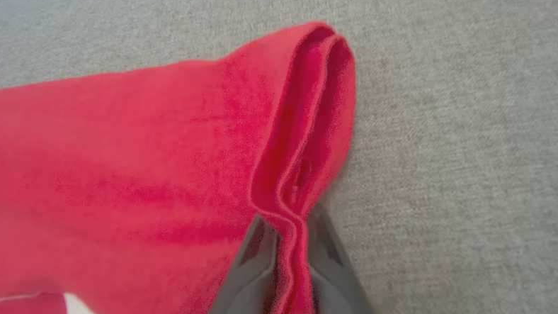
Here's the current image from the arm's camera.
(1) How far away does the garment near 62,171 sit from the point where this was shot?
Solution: It's 0.130 m away.
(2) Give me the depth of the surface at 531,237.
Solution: Depth: 0.082 m.
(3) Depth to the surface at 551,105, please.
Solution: Around 0.101 m.
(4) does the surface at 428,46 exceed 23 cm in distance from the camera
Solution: No.
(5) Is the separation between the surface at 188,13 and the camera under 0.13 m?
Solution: No.
